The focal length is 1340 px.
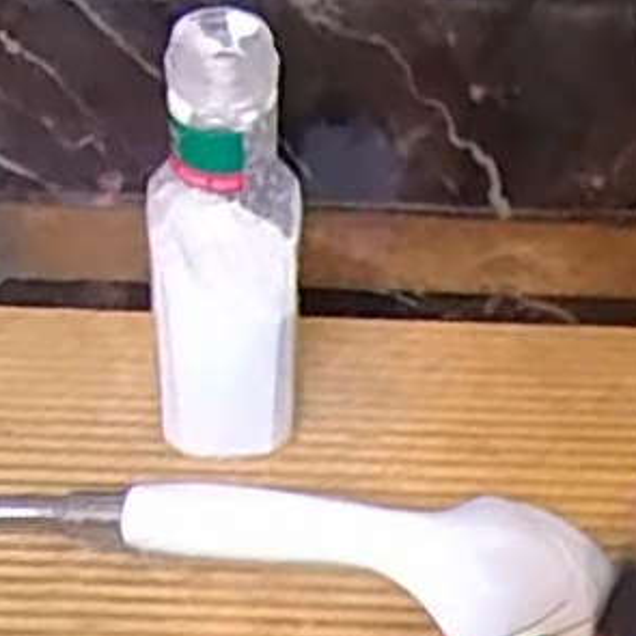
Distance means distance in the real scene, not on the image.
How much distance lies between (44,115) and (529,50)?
0.819 ft

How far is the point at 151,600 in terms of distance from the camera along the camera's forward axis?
538mm

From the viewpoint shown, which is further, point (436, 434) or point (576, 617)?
point (436, 434)

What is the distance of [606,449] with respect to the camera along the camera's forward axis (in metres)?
0.612

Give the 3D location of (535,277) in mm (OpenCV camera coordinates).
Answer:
(118, -22, 727)

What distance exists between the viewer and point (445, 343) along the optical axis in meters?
0.658

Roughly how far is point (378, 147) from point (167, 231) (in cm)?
23.8

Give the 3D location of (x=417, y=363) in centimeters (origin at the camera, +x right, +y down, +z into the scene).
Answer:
(4.8, 2.2, 64.9)

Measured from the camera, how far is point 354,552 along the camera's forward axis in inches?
21.37

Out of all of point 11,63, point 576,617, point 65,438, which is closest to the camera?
point 576,617

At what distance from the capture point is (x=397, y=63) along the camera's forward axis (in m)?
0.686

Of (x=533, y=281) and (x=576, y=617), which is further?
(x=533, y=281)

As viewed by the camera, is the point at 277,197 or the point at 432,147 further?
the point at 432,147

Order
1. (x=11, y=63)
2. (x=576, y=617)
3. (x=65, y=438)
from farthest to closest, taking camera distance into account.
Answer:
(x=11, y=63) > (x=65, y=438) > (x=576, y=617)

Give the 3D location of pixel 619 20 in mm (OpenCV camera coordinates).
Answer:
(150, -148, 673)

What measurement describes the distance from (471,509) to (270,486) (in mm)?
87

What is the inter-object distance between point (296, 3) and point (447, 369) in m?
0.192

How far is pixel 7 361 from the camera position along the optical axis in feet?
2.066

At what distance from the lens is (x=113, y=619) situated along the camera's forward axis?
20.87 inches

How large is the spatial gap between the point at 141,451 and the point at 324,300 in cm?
13.1

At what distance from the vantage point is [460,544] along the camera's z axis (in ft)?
1.793

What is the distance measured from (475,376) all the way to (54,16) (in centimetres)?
26.9

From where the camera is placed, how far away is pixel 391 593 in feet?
1.788
